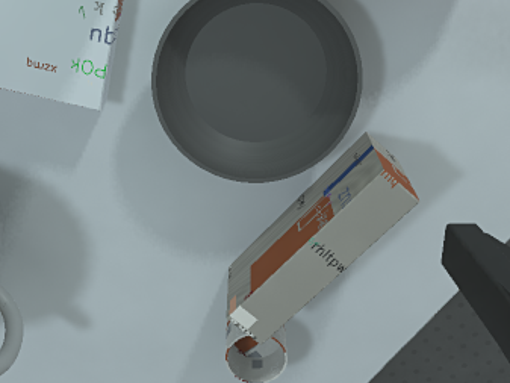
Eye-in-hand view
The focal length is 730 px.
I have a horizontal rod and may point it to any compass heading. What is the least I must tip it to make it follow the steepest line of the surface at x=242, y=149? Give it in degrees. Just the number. 47
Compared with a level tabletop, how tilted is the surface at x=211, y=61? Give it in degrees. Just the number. 0
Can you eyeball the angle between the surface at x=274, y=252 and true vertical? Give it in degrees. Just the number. 0
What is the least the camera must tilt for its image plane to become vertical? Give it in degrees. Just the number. 67
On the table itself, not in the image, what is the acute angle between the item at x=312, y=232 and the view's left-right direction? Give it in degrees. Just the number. 48
